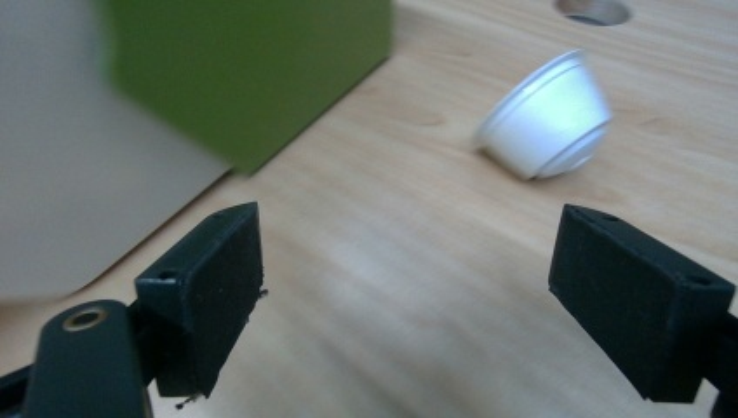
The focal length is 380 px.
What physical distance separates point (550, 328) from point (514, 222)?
0.144 ft

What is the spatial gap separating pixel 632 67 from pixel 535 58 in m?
0.055

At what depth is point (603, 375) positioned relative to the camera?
11.9 centimetres

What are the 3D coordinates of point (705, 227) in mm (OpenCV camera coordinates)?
(136, 7, 151)

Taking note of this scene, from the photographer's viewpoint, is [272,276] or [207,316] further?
[272,276]

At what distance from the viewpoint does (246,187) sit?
167 mm

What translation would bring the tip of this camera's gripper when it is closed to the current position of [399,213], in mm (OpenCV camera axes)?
(4, -7, 45)

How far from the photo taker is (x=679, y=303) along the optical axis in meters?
0.062

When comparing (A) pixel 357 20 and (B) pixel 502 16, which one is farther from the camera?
(B) pixel 502 16

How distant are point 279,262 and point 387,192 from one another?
0.054 metres

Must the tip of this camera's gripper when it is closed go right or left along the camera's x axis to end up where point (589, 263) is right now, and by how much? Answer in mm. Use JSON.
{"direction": "right", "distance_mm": 40}

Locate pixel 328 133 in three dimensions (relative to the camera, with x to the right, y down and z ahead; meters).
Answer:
(-0.019, -0.038, 0.188)

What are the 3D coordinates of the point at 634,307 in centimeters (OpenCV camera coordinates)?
(5.0, 1.8, 7.1)

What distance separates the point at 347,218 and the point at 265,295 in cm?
4.4

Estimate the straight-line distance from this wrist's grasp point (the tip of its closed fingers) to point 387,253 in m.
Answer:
0.035

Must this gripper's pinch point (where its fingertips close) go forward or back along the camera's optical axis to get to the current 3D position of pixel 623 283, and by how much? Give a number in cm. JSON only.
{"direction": "back", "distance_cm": 3.9}

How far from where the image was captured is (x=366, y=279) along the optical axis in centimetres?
13.9

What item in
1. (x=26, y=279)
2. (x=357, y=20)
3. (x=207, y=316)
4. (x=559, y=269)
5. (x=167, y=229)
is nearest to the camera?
(x=207, y=316)

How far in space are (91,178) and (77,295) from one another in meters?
0.050

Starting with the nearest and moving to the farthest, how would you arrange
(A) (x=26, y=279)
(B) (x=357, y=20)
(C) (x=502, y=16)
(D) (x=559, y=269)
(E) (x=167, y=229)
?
(D) (x=559, y=269), (A) (x=26, y=279), (E) (x=167, y=229), (B) (x=357, y=20), (C) (x=502, y=16)

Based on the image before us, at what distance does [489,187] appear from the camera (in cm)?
16.5

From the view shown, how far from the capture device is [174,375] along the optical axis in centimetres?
6.6

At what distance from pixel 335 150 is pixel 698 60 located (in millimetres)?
224

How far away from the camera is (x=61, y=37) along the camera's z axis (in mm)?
93

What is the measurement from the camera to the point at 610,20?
267mm

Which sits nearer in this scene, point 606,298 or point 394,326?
point 606,298

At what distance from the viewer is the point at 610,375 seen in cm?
11.8
